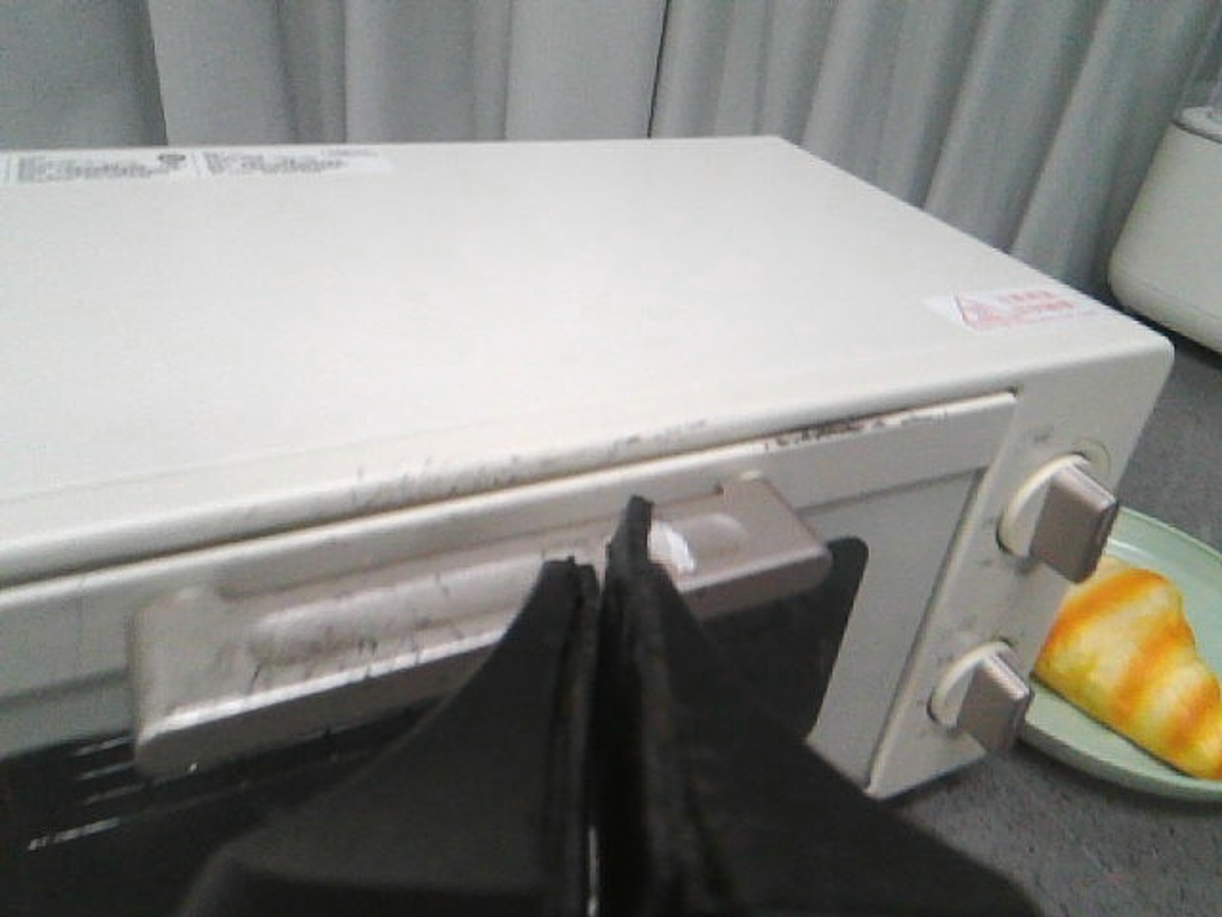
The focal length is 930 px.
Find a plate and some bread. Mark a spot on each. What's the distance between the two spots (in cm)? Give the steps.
Plate: pixel (1058, 726), depth ≈ 41.0 cm
Bread: pixel (1121, 658), depth ≈ 40.5 cm
Gap in the image plane ≈ 4.0 cm
Depth gap = 41.0 − 40.5 = 0.5 cm
Straight-line distance = √(gap in the image plane² + depth gap²) = √(4.0² + 0.5²) = 4.0 cm
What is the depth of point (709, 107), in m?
0.607
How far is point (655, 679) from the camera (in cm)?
8.8
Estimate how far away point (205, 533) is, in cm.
16.6
